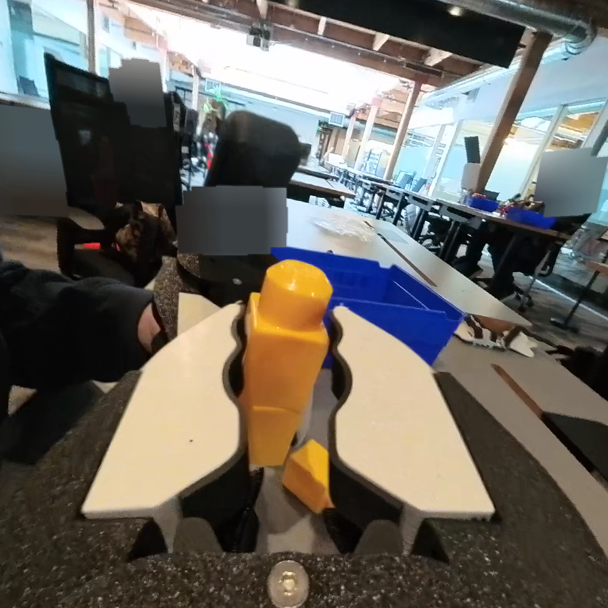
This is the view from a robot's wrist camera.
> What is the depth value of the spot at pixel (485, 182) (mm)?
5162 millimeters
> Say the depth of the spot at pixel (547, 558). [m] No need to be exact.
0.05 meters
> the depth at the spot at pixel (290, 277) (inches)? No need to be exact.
5 inches
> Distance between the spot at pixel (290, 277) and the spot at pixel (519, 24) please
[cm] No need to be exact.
564 centimeters
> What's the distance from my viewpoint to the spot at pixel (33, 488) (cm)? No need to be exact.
6 centimeters
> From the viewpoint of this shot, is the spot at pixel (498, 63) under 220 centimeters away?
no
